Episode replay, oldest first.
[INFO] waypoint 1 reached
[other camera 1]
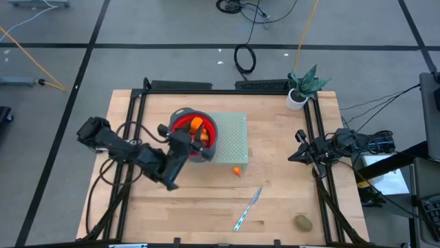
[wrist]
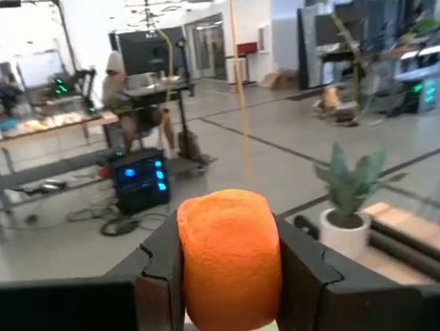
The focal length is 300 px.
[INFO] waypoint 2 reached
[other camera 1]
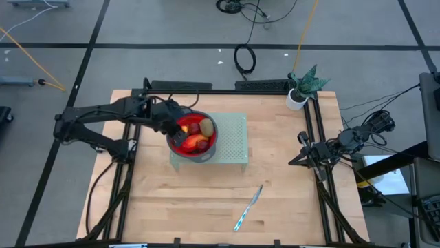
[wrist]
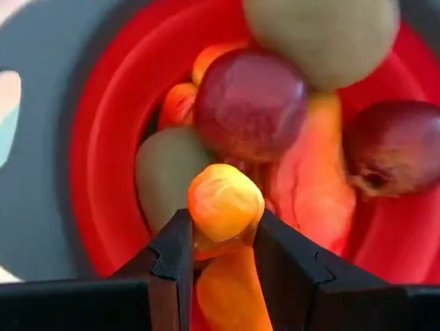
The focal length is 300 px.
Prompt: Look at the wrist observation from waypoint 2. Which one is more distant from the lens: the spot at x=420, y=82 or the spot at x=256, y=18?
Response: The spot at x=420, y=82

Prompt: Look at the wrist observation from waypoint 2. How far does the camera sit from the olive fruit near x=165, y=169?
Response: Approximately 0.13 metres

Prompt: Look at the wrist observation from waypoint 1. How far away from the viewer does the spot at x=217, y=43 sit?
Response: Approximately 4.67 metres

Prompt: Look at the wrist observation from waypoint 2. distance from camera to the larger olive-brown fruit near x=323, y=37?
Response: Approximately 0.11 metres

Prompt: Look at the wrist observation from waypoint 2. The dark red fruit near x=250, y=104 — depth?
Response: Approximately 0.11 metres

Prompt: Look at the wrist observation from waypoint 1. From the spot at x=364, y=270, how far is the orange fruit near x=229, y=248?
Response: Approximately 0.03 metres

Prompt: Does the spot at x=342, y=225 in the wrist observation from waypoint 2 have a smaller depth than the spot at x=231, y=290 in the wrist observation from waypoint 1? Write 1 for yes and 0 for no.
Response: 0

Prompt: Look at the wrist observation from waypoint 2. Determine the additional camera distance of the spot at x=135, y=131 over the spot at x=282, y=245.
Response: Approximately 0.07 metres

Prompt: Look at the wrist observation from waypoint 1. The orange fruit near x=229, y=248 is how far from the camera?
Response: Approximately 0.08 metres

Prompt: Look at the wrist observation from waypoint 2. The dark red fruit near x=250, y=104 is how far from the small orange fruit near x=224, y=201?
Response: Approximately 0.04 metres

